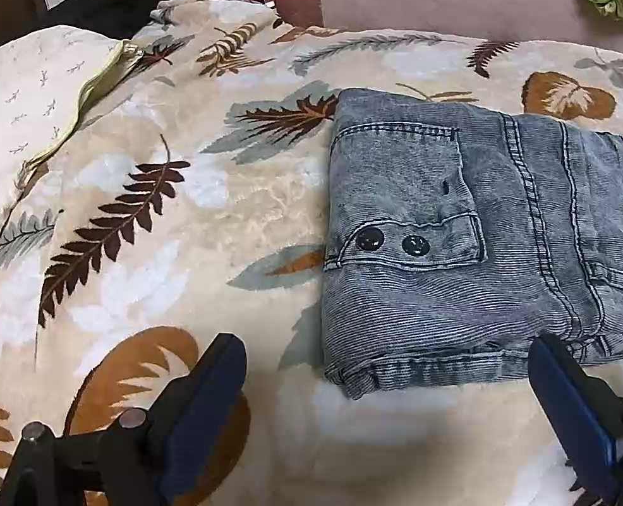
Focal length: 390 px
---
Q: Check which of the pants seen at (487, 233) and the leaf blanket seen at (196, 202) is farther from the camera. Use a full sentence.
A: Of the pants seen at (487, 233) and the leaf blanket seen at (196, 202), the one farther from the camera is the leaf blanket.
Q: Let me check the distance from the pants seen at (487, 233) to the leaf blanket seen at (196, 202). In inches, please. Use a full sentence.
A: The estimated distance from the leaf blanket seen at (196, 202) to the pants seen at (487, 233) is 8.6 inches.
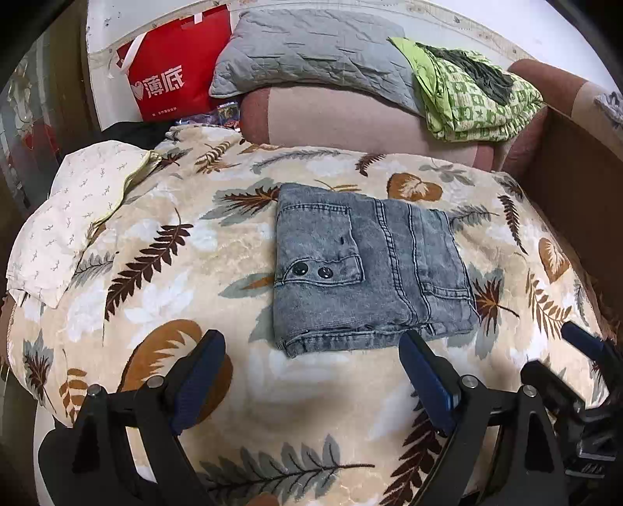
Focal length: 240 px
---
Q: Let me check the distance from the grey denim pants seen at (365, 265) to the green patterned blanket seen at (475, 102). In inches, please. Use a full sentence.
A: The estimated distance from the green patterned blanket seen at (475, 102) to the grey denim pants seen at (365, 265) is 22.8 inches.
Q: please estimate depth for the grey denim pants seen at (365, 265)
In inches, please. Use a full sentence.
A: Relative to the camera, the grey denim pants seen at (365, 265) sits at a depth of 9.1 inches.
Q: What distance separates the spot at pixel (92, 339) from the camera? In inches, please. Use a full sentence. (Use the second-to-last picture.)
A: The estimated depth of the spot at pixel (92, 339) from the camera is 9.0 inches.
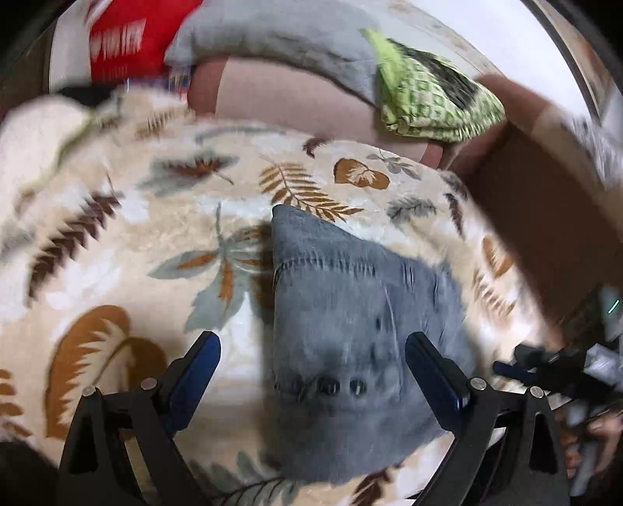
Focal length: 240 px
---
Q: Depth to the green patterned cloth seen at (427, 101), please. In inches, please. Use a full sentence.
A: The green patterned cloth seen at (427, 101) has a depth from the camera of 17.8 inches.
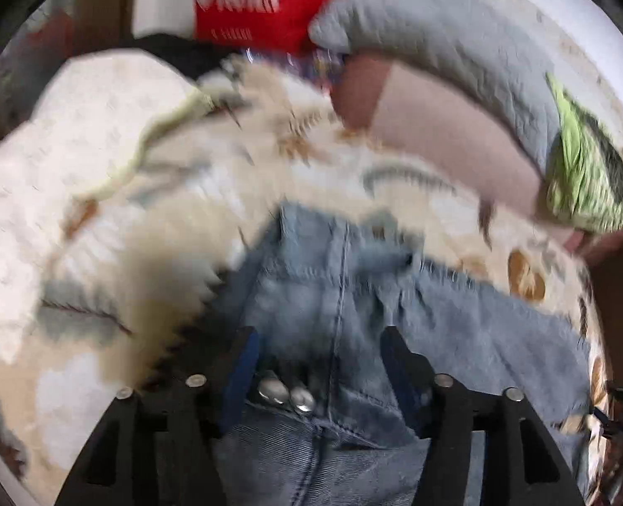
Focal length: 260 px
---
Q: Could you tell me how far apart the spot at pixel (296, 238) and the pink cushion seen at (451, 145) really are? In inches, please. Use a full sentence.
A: The estimated distance from the pink cushion seen at (451, 145) to the spot at pixel (296, 238) is 16.0 inches.
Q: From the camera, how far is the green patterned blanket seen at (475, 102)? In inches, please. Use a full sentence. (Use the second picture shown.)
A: The estimated depth of the green patterned blanket seen at (475, 102) from the camera is 15.3 inches.
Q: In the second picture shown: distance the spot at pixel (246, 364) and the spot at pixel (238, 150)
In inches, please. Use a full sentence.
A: From the spot at pixel (246, 364) to the spot at pixel (238, 150) it is 21.0 inches.
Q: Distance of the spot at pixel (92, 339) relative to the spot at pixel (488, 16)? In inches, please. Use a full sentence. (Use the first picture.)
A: From the spot at pixel (488, 16) to the spot at pixel (92, 339) it is 25.6 inches.
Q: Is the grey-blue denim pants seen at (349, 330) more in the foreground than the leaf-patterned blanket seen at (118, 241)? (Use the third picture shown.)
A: Yes
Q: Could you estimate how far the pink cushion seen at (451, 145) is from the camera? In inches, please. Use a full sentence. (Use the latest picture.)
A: From where the picture was taken, the pink cushion seen at (451, 145) is about 16.8 inches away.
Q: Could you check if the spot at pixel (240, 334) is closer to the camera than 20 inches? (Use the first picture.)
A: Yes
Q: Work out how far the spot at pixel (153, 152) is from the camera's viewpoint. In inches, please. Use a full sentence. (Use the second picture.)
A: The spot at pixel (153, 152) appears at a camera distance of 17.3 inches.
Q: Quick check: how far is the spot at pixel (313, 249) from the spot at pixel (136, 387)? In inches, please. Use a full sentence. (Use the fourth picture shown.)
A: Measured in 3D, the distance from the spot at pixel (313, 249) to the spot at pixel (136, 387) is 7.0 inches.
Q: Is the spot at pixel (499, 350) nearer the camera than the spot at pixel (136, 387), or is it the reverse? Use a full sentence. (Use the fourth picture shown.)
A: Depth-wise, of the spot at pixel (499, 350) and the spot at pixel (136, 387), the nearer is the spot at pixel (136, 387).
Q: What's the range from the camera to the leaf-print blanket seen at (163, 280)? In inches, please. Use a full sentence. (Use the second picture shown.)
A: Seen from the camera, the leaf-print blanket seen at (163, 280) lies at a depth of 10.3 inches.
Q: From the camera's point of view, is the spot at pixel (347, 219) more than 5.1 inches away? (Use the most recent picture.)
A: Yes
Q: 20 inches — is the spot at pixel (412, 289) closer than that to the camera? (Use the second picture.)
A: Yes
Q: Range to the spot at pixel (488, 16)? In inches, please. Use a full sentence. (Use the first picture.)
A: From the lens, the spot at pixel (488, 16) is about 18.9 inches away.
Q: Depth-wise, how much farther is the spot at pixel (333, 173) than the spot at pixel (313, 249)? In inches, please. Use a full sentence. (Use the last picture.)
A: The camera's distance to the spot at pixel (333, 173) is greater than its distance to the spot at pixel (313, 249) by 4.1 inches.
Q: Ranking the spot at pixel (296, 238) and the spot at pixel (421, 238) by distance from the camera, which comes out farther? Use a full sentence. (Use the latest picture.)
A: Between the spot at pixel (296, 238) and the spot at pixel (421, 238), the greater distance from the camera belongs to the spot at pixel (421, 238).
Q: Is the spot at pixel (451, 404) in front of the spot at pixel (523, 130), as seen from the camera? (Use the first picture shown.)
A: Yes
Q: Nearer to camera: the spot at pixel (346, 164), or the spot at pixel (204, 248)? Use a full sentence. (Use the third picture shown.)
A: The nearer to the camera, of the spot at pixel (346, 164) and the spot at pixel (204, 248), is the spot at pixel (204, 248).
